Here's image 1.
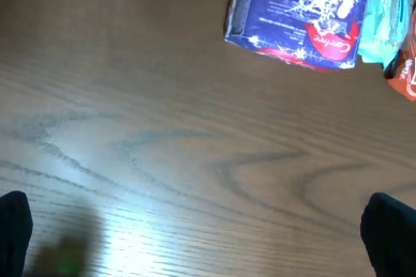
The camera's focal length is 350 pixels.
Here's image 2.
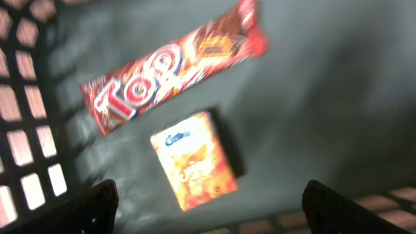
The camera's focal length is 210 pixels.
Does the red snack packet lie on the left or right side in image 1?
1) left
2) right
2)
